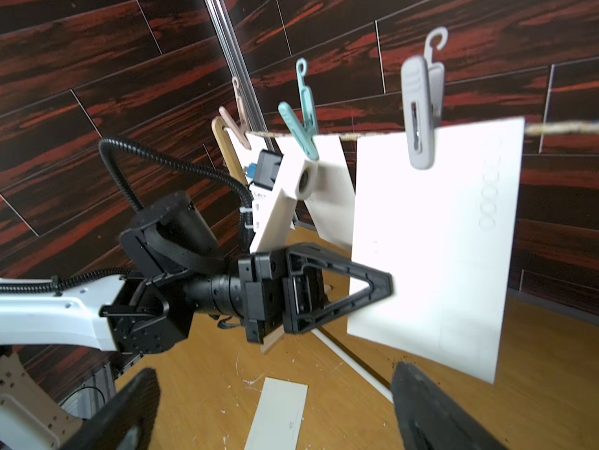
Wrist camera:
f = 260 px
Q1. Lateral shift needed to align the end effector with the small pale clothespin @ (239, 130)?
A1. left 5 centimetres

Q2. Along the viewing direction, how far away is the small pale clothespin @ (239, 130)?
A2. 37 centimetres

Q3. Please tell me how far I should go up or down in the gripper frame to center on the small pale clothespin @ (239, 130).
A3. up 4 centimetres

